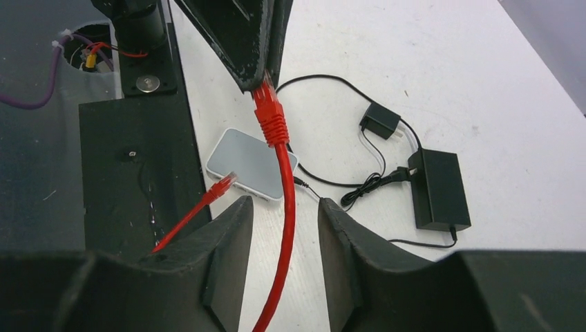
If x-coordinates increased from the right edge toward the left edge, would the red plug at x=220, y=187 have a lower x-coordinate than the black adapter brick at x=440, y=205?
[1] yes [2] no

2

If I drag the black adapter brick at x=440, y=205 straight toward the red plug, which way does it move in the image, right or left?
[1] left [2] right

1

